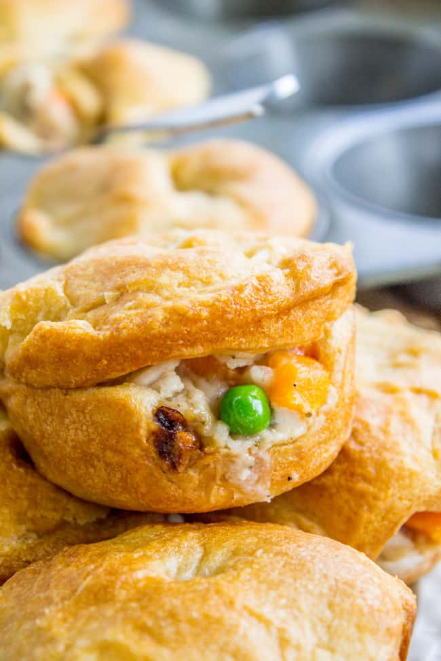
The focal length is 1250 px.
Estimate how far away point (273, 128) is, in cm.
46.3
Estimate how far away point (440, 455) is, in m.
0.221
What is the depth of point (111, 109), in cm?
45.1
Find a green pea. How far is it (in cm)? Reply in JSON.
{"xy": [245, 410], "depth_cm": 19.8}
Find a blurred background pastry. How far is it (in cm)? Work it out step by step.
Pixel: (160, 194)
Opposite edges: (22, 205), (307, 186)
Span in pixels = √((307 - 22)² + (205 - 186)²) = 286 px
True span ≈ 8.3 cm
Depth = focal length · true span / span in pixels = 1250 · 8.3 / 286 = 36.3 cm
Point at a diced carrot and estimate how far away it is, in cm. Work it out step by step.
Pixel: (298, 382)
Opposite edges: (271, 355), (321, 405)
Span in pixels = √((321 - 271)² + (405 - 355)²) = 71 px
True span ≈ 1.2 cm
Depth = focal length · true span / span in pixels = 1250 · 1.2 / 71 = 21.1 cm
